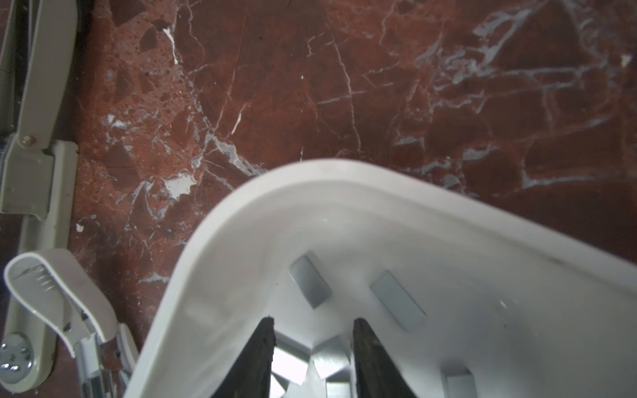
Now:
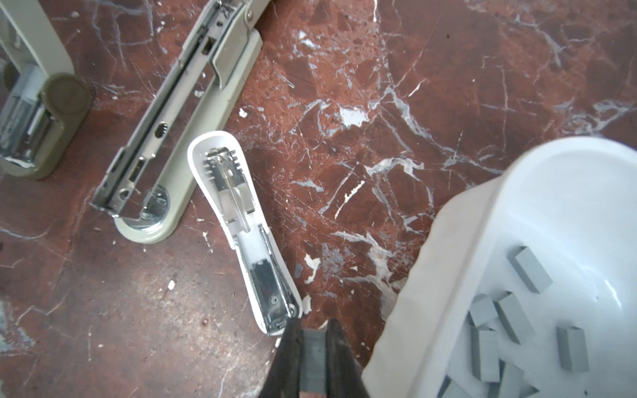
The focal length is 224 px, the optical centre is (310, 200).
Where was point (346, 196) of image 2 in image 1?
hidden
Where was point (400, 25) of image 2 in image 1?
[203, 53]
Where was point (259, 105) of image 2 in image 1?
[91, 213]
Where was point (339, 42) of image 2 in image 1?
[147, 107]
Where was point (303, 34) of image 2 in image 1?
[111, 117]
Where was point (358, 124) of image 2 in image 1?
[187, 191]
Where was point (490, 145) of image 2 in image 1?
[340, 151]
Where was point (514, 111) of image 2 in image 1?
[362, 93]
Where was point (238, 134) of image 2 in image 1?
[80, 251]
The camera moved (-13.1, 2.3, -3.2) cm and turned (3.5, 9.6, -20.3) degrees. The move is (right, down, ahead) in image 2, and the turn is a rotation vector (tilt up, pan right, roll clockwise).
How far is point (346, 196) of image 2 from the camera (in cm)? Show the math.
In image 1: hidden, so can't triangulate
Depth by eye ≈ 15.3 cm
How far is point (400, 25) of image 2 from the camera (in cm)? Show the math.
In image 1: (203, 53)
Lens distortion: small, but non-square pixels can throw off triangulation
Depth by eye ≈ 17.6 cm
